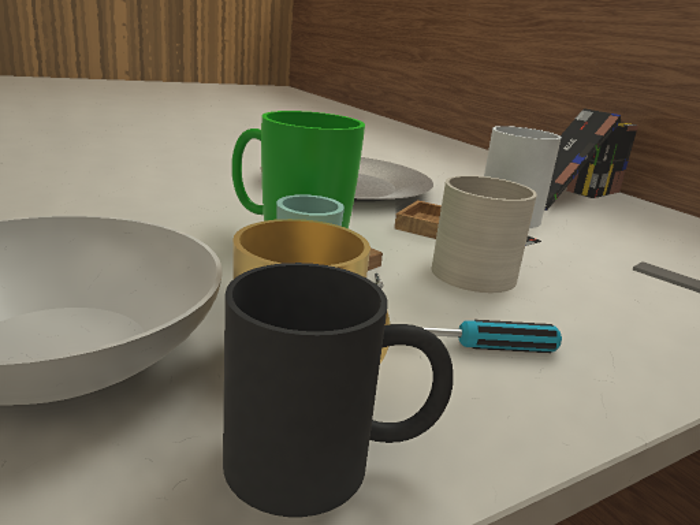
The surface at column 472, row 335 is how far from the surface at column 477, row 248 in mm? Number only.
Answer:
114
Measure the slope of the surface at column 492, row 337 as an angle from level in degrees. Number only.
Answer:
69
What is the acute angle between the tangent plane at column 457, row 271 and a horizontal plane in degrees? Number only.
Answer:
90
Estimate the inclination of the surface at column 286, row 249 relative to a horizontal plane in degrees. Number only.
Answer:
89
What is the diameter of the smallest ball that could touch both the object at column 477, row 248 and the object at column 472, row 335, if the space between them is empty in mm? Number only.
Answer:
85
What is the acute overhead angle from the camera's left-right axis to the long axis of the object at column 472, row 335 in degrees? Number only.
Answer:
3
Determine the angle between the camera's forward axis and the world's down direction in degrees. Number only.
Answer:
68
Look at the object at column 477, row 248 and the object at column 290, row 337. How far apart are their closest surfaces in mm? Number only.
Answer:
231
